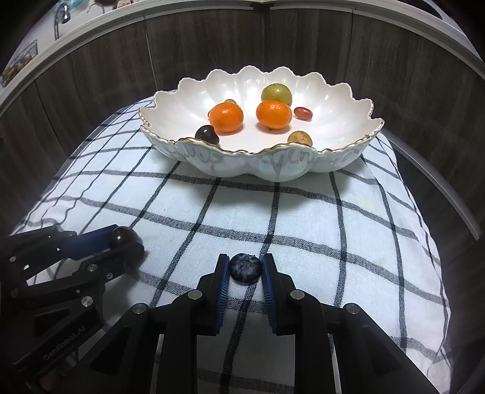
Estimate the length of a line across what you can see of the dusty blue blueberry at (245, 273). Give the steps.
Real size ≈ 2.1 cm
Endpoints: (245, 253), (245, 285)
Size in pixels = 285 − 253 = 32 px
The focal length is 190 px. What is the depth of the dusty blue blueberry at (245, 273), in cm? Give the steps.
Distance = focal length × real size / size in pixels = 190 × 2.1 / 32 = 12.5 cm
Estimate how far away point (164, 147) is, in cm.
14.3
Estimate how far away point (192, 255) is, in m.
0.134
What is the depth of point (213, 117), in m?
0.210
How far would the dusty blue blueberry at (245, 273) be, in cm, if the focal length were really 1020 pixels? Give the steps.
Distance = focal length × real size / size in pixels = 1020 × 2.1 / 32 = 66.9 cm
